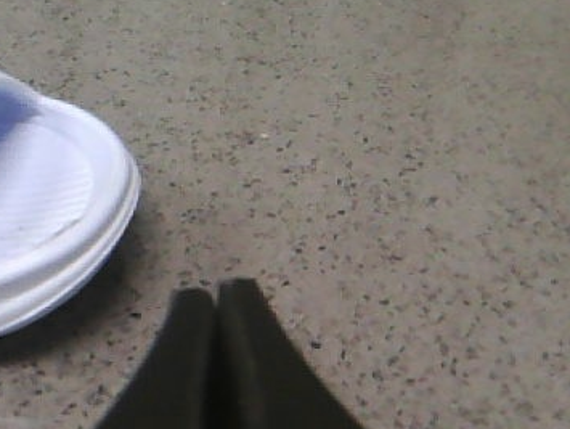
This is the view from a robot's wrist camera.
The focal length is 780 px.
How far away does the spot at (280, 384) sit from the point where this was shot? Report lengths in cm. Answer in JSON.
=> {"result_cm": 8.7}
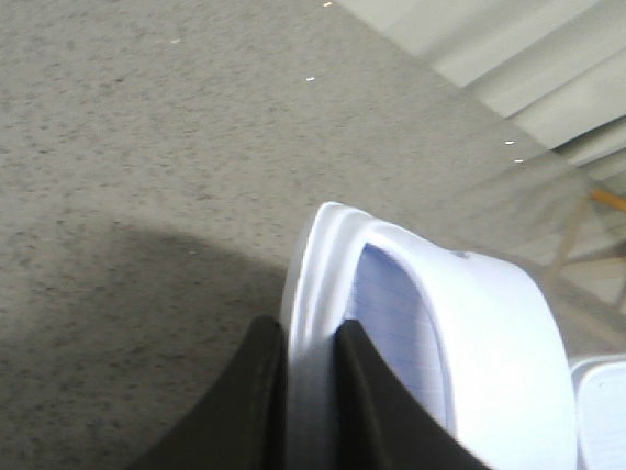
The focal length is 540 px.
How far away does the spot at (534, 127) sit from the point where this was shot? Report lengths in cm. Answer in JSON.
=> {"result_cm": 79.5}
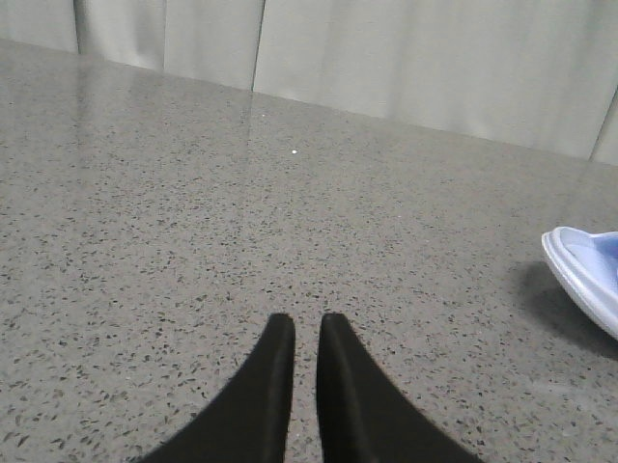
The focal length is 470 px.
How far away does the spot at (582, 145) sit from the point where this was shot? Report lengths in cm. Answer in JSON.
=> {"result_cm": 60.3}
